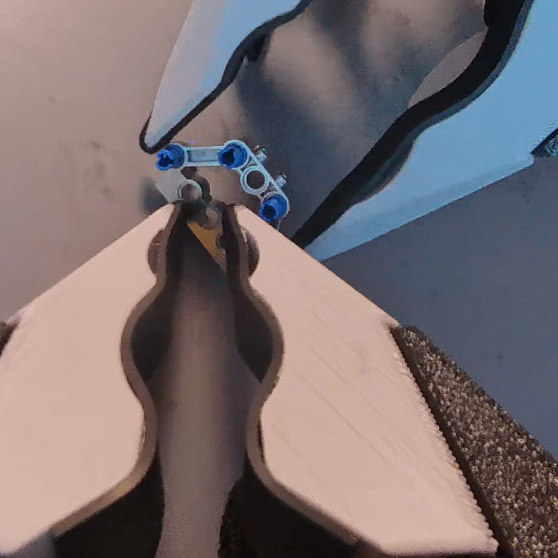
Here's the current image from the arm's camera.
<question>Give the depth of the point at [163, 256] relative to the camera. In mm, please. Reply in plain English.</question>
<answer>The point at [163, 256] has a depth from the camera of 115 millimeters.</answer>
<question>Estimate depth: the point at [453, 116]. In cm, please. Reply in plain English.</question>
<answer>Looking through the camera, the point at [453, 116] is about 13.1 centimeters away.</answer>
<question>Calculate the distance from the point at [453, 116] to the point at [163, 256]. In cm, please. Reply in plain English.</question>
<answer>Straight-line distance, the point at [453, 116] to the point at [163, 256]: 7.0 centimeters.</answer>
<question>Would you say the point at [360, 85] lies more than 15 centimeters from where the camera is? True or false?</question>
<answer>true</answer>
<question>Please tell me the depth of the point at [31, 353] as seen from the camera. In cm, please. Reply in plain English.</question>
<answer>From the viewpoint of this photo, the point at [31, 353] is 8.7 centimeters away.</answer>
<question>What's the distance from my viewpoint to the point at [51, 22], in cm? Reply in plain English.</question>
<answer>The camera is separated from the point at [51, 22] by 15.2 centimeters.</answer>
